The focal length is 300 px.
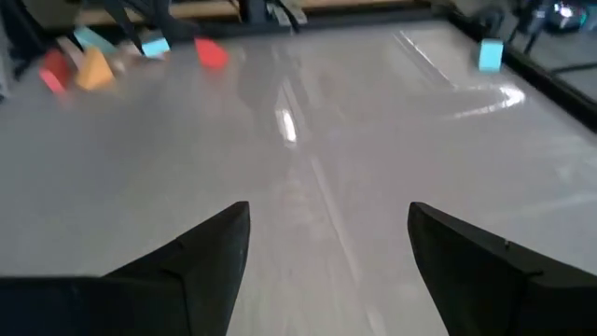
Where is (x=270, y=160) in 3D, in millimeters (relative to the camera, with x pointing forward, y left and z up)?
(330, 30, 8)

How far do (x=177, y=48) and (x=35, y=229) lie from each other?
0.350m

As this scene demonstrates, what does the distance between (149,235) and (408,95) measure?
1.156ft

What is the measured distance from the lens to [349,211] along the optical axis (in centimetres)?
28.5

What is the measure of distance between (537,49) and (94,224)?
296.1 cm

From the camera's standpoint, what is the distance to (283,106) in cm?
39.6

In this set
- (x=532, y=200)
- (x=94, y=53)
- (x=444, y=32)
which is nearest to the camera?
(x=532, y=200)

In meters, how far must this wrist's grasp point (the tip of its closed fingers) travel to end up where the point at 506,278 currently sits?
0.057

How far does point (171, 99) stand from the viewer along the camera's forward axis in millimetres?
409

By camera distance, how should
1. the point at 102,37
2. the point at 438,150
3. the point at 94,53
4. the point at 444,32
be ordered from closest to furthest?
the point at 438,150 → the point at 94,53 → the point at 102,37 → the point at 444,32

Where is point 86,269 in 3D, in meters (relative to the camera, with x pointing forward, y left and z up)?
(0.248, 0.175, -0.084)

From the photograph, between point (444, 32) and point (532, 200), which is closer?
point (532, 200)

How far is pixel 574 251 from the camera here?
0.256 m

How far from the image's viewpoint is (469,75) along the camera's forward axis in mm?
445

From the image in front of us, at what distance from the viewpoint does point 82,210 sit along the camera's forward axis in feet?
0.942

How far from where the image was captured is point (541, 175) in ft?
1.026

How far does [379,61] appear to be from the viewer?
0.472 m

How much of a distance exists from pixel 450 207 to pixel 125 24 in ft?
1.355

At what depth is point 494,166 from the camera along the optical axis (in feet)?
1.054

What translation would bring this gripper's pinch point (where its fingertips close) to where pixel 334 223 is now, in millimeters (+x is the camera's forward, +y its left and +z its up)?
(167, -23, -33)

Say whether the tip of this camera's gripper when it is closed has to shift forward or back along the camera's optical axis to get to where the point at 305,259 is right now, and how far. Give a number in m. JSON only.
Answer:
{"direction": "forward", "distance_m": 0.144}

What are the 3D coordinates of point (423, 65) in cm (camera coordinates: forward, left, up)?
(46.3, -19.3, 15.6)

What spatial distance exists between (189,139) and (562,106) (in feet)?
1.556

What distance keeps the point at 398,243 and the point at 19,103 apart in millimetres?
510

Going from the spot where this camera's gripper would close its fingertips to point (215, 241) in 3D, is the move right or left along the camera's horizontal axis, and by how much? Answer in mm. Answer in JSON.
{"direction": "left", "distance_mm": 31}

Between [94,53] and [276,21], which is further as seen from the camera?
[276,21]

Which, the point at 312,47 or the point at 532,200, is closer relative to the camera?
the point at 532,200
